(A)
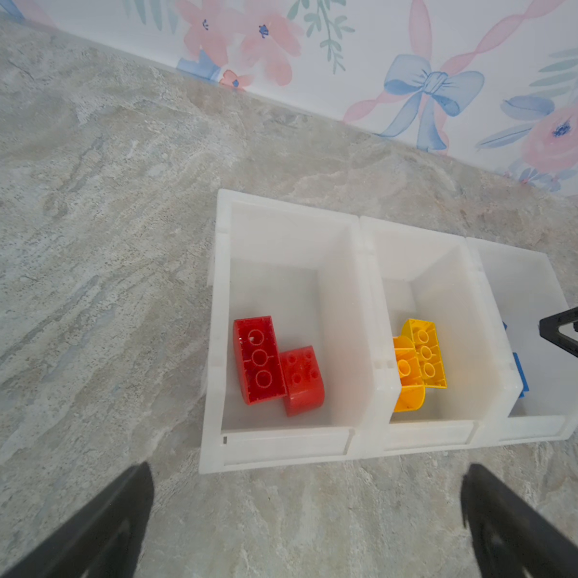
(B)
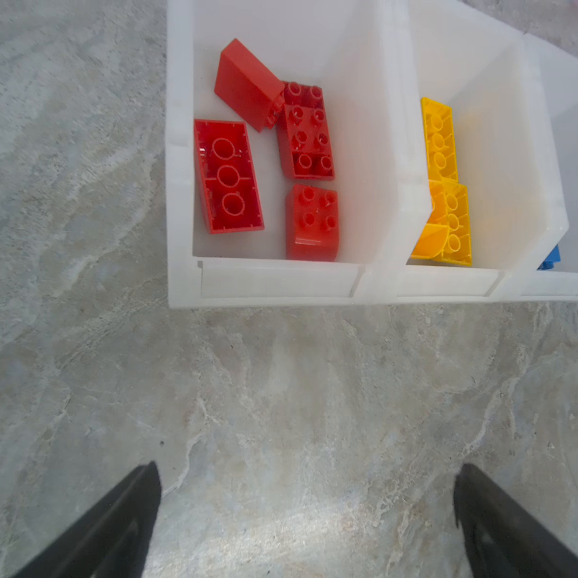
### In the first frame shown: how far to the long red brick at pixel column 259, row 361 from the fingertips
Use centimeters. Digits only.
17.7

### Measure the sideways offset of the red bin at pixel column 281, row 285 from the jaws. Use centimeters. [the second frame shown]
left by 1.2

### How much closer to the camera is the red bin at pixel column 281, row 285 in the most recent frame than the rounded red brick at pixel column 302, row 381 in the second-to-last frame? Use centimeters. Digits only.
8.6

